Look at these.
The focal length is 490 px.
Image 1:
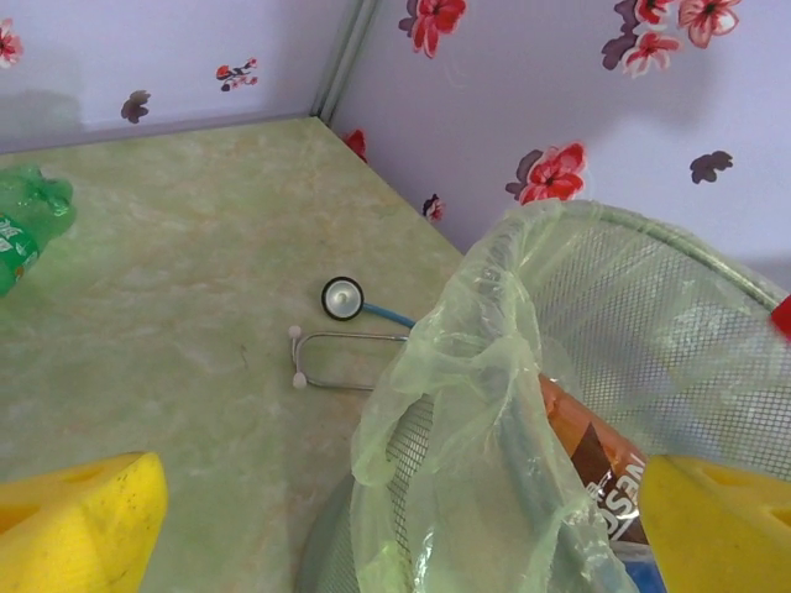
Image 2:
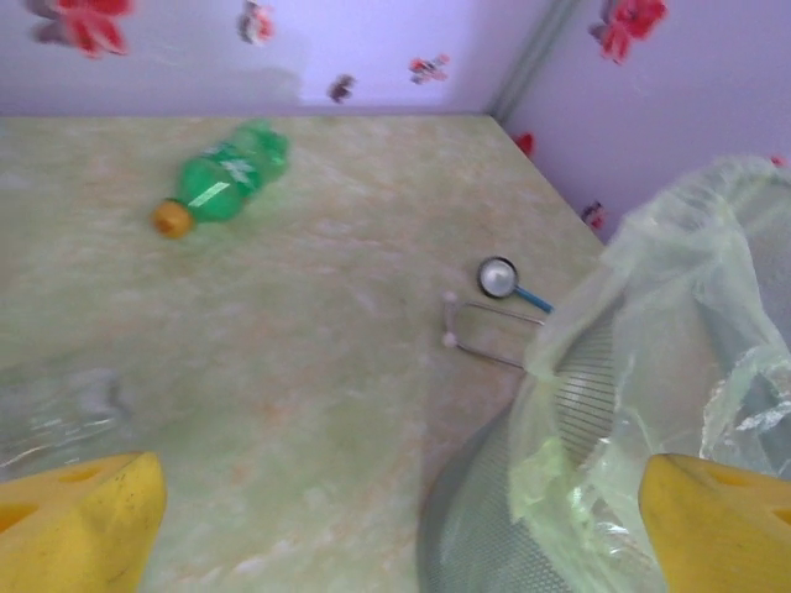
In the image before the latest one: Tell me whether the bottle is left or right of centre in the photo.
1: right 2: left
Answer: 2
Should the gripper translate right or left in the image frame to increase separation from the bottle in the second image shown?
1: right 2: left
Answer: 1
